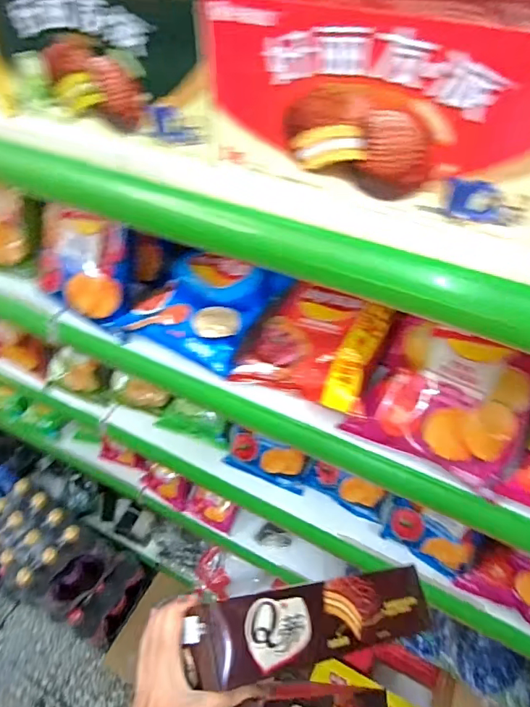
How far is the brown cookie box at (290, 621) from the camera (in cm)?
41.1
